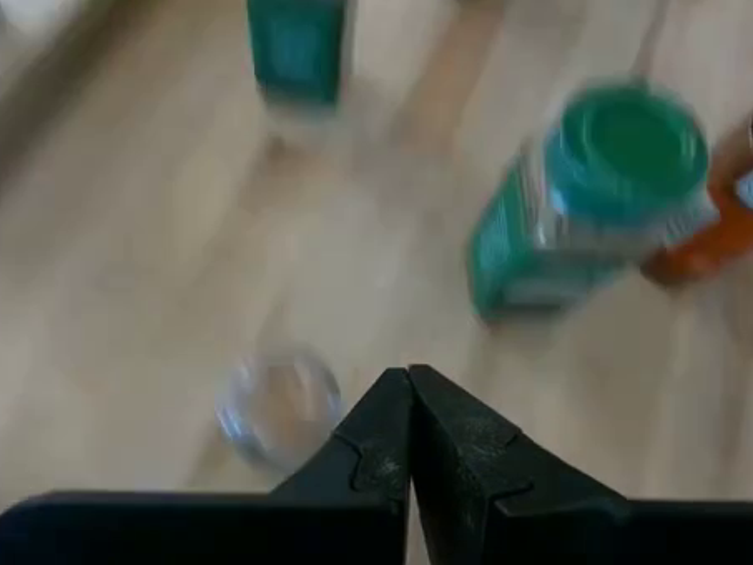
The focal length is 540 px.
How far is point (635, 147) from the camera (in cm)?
15.3
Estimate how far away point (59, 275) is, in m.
0.239
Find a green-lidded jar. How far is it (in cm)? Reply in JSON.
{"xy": [600, 196], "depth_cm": 15.1}
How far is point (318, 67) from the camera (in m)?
0.246
